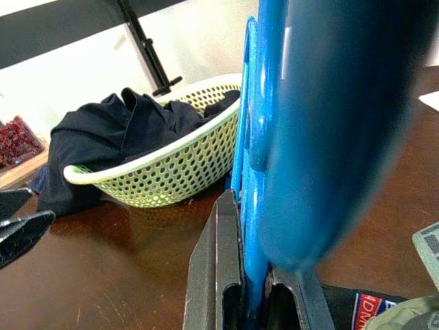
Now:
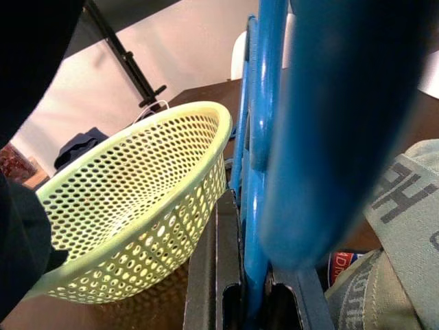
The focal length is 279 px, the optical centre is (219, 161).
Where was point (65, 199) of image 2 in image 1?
hidden
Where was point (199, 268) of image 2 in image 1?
on the gripper
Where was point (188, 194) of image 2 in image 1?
moved
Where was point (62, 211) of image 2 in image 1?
hidden
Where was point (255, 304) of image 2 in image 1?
on the gripper
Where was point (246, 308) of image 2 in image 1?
on the gripper
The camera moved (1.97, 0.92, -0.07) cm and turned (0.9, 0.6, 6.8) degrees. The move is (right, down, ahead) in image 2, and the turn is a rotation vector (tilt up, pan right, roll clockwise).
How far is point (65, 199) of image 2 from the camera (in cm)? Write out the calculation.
In image 1: hidden, so can't triangulate
Estimated depth ≈ 35.6 cm
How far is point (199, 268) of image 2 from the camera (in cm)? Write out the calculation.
In image 1: it moves with the camera, so can't triangulate
Estimated depth ≈ 7.0 cm
